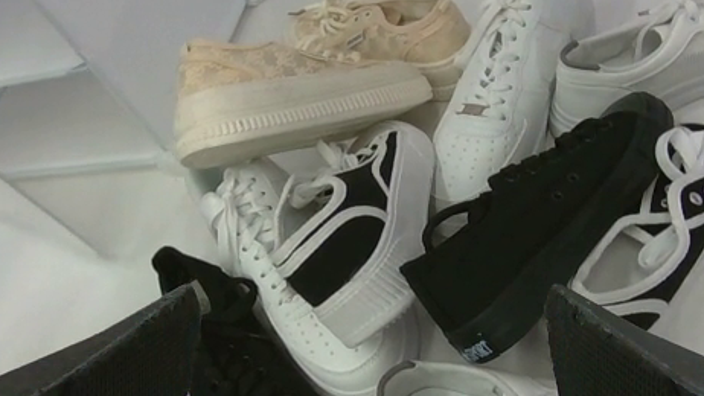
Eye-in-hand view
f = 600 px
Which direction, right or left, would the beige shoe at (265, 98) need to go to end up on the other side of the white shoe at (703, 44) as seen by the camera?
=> Right.
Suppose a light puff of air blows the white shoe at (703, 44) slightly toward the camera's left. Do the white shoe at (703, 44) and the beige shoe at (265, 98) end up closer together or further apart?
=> Closer together.
